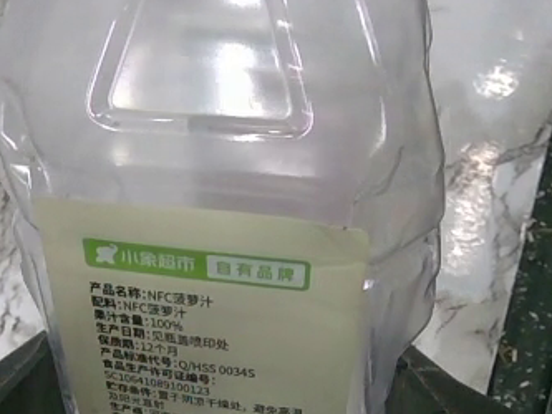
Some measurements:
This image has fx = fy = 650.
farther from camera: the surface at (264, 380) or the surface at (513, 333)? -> The surface at (513, 333).
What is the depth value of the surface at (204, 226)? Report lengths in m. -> 0.095 meters.
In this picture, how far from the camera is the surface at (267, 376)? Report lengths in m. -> 0.107 meters.
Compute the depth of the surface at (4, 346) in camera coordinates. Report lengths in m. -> 0.310 meters.
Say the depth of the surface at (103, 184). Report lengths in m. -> 0.095 meters.
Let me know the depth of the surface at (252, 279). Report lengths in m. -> 0.098 meters.
